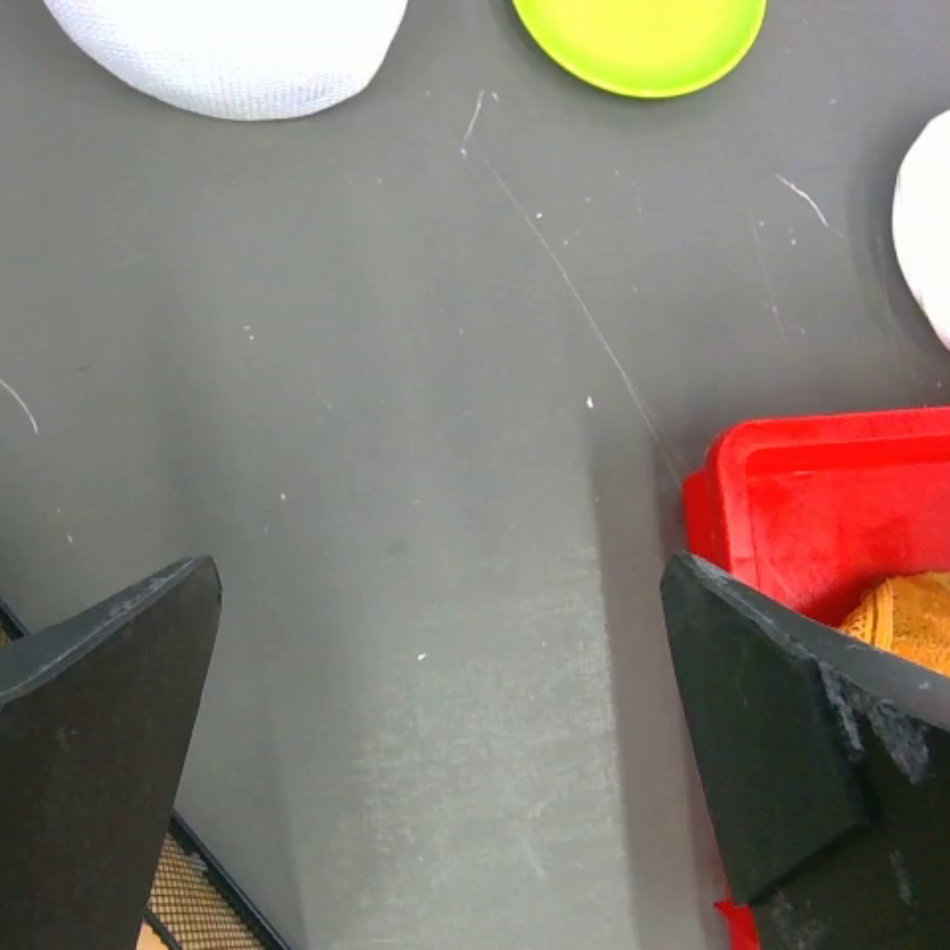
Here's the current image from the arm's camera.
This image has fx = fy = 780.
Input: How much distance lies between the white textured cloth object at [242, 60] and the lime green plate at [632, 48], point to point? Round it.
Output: 22 cm
